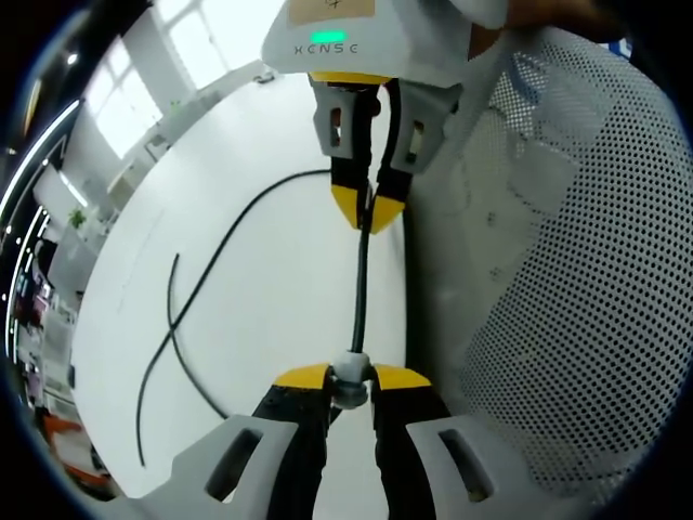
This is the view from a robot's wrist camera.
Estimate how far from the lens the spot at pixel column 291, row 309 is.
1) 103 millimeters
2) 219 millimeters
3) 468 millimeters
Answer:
2)
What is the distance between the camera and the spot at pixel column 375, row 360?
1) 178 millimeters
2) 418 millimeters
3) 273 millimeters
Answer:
1)
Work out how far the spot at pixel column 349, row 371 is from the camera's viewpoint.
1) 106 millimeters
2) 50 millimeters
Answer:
1)
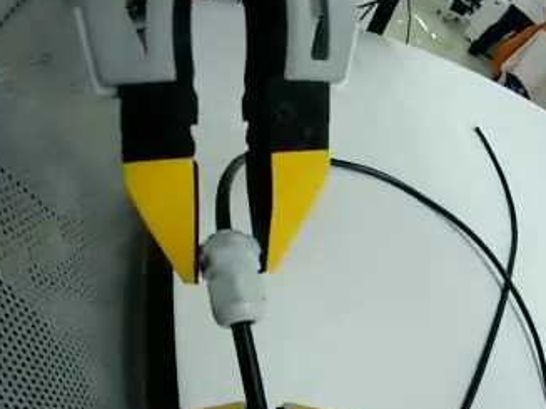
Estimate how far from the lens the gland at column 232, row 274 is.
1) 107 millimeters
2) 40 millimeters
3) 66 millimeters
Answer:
1)
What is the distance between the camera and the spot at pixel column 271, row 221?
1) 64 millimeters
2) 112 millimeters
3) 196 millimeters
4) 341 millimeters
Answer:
2)
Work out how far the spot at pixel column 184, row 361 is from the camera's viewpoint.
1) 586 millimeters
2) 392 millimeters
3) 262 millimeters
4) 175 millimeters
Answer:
4)
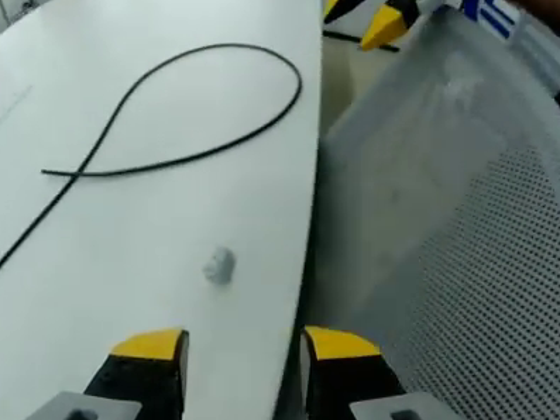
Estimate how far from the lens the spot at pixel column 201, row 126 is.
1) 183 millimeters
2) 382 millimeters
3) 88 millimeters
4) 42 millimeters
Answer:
2)
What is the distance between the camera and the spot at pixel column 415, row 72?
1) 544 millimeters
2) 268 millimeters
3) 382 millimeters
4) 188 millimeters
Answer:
2)
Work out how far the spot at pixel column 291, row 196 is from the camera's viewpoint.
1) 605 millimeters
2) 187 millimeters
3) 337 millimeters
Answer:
3)
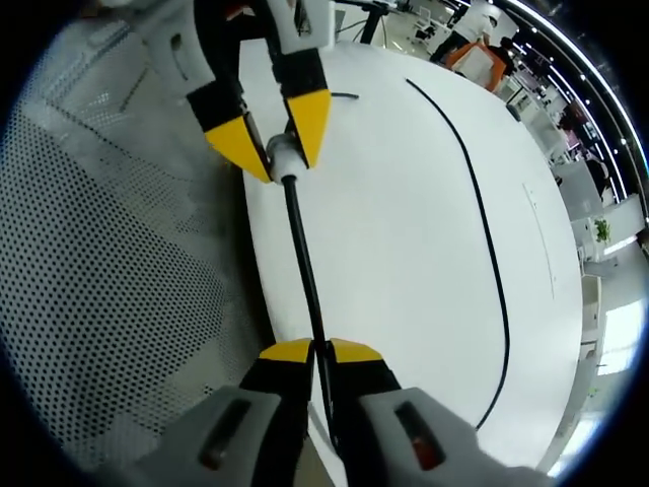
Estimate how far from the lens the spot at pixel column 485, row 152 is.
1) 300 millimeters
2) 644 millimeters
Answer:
1)
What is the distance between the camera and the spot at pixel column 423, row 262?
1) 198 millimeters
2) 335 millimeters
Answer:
1)
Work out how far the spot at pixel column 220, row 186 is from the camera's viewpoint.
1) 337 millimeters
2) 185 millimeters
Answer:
2)
